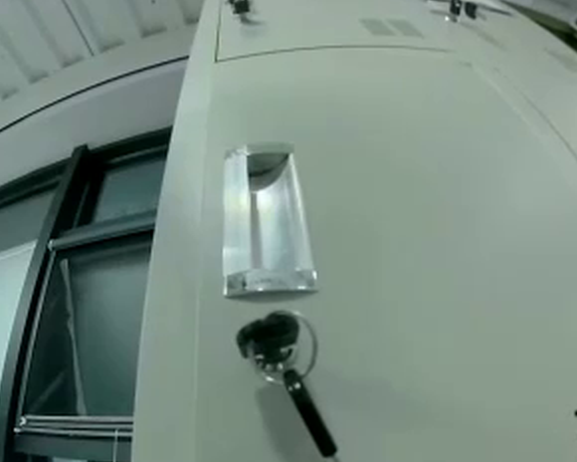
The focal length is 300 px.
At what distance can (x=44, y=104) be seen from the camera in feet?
4.679

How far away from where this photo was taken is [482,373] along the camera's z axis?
0.378 feet

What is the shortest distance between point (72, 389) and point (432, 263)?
1.413m

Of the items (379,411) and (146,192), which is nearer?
(379,411)

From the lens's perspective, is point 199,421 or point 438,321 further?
point 438,321

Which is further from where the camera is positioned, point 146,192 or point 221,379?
point 146,192

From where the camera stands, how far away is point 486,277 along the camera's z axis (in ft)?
0.479

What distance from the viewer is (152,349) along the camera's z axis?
0.125m

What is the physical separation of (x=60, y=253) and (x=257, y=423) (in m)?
1.421

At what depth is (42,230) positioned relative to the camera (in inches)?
45.75

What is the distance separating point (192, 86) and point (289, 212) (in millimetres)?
198

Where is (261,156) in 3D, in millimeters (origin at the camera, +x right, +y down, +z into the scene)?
(-17, -49, 206)

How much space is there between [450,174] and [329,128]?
8.6 centimetres

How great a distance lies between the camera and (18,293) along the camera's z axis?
1.065m

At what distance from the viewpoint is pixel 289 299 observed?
0.139 m

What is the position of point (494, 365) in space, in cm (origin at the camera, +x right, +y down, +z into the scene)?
(9.6, 5.3, 11.7)

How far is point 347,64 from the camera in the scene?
11.63 inches

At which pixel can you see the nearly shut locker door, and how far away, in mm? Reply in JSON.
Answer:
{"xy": [452, 341], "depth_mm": 125}
